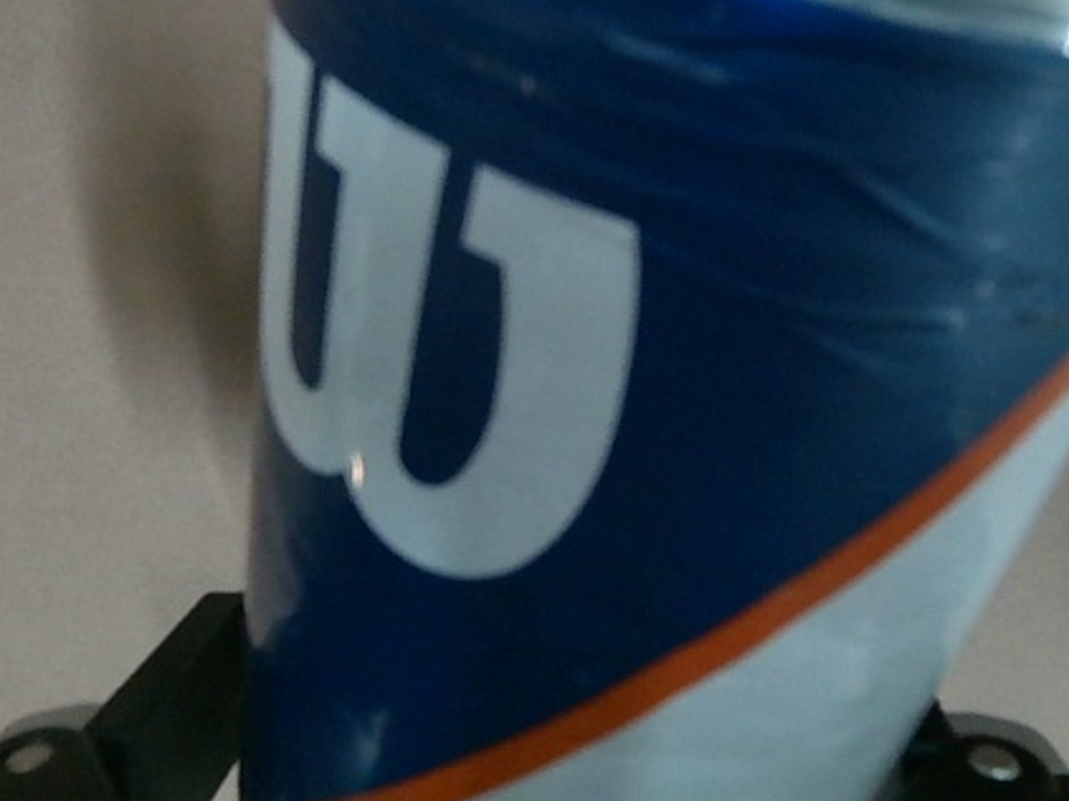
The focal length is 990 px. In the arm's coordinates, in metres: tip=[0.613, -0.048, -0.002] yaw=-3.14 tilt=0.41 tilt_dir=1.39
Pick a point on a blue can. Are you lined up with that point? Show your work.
Blue can: at (720, 399)
Spot straight below the gripper: (543, 626)
Gap right in the picture ≈ 0.027 m
Gap up in the picture ≈ 0.067 m
Picture right, in the arm's axes = (cos(yaw), sin(yaw)) = (cos(-3.14), sin(-3.14)) = (-1.000, -0.002)
Picture up, in the arm's axes = (-sin(yaw), cos(yaw)) = (0.002, -1.000)
Move = gap right * picture right + gap up * picture up = 0.027 * (-1.000, -0.002) + 0.067 * (0.002, -1.000) = (-0.027, -0.067) m
New position = tip + move = (0.613, -0.048) + (-0.027, -0.067) = (0.586, -0.115) m
Length of the move = sqrt((-0.027)^2 + (-0.067)^2) = 0.072 m
Lined up (within 0.02 m)? 0.072 >= 0.02, so no
